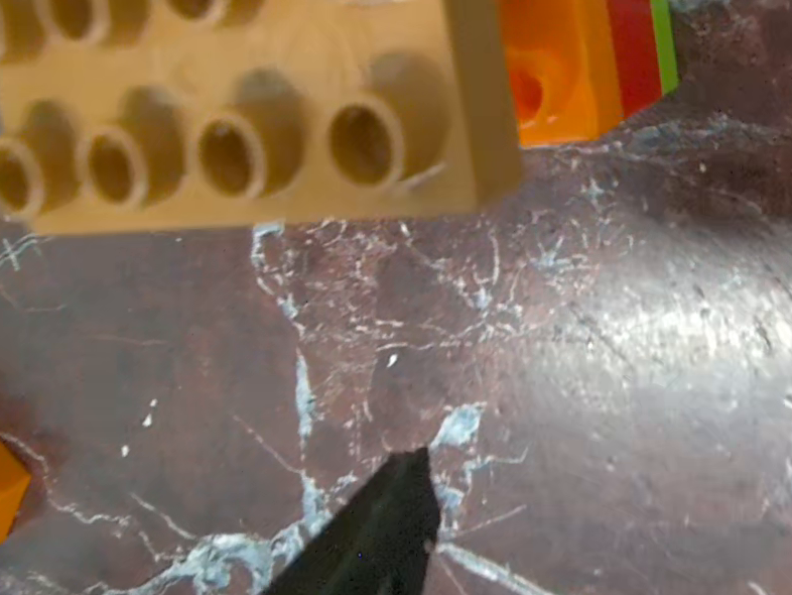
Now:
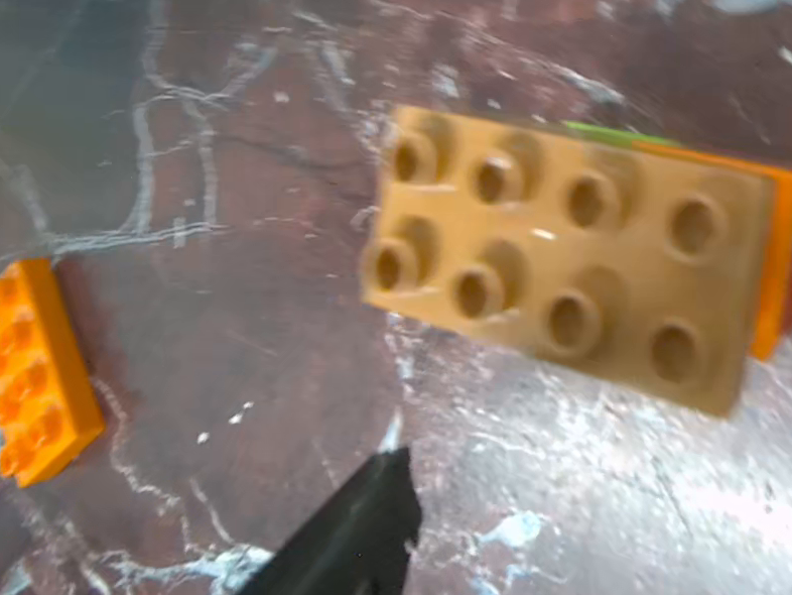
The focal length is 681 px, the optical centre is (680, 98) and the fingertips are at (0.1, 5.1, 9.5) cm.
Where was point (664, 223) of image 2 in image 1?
out of view
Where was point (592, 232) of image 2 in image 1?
[216, 21]
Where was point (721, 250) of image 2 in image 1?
out of view
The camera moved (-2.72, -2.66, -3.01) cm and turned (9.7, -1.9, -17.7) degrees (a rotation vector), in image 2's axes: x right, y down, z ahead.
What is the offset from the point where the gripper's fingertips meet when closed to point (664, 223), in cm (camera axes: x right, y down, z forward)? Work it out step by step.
Match in image 1: out of view, so can't triangulate
Depth ≈ 9.4 cm
Right of the camera = (x − centre x) × depth / focal length = (664 − 680) × 9.4 / 681 = -0.2 cm
Down from the camera = (y − centre y) × depth / focal length = (223 − 98) × 9.4 / 681 = 1.7 cm
From the fingertips = (right, down, depth) − fingertips = (-0.2, 1.7, 9.4) − (0.1, 5.1, 9.5) = (-0.3, -3.4, -0.1) cm
Between the fingers? no
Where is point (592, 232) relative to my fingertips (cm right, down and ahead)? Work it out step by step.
Match in image 1: (216, 21)
Lens distortion: small
With the camera's turn undone = (216, 21) rotated by (-9.7, 1.9, 17.7) degrees = (283, 7)
Shift in x = 283 − 592 = -309 px
Pixels from centre = 283 − 680 = -397 px
Depth = (focal length × move right − pixels from centre × move ahead) / shift = (681 × (-2.72) − (-397) × (-3.01)) / (-309) = (-1852.32 − 1194.97) / (-309) = -3047.29 / (-309) = 9.9 cm
Right of the camera = (x − centre x) × depth / focal length = (592 − 680) × 9.9 / 681 = -1.3 cm
Down from the camera = (y − centre y) × depth / focal length = (232 − 98) × 9.9 / 681 = 1.9 cm
From the fingertips = (right, down, depth) − fingertips = (-1.3, 1.9, 9.9) − (0.1, 5.1, 9.5) = (-1.4, -3.2, 0.4) cm
Between the fingers? no
